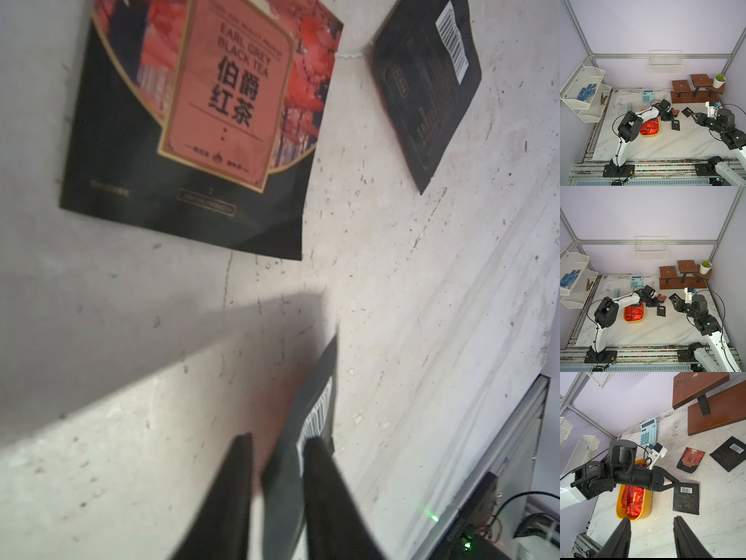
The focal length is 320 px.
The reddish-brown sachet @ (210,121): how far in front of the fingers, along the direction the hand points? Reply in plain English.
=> 4.6 cm along the approach axis.
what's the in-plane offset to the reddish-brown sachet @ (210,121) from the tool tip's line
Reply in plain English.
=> I'd say 2.2 cm left and 8.4 cm up.
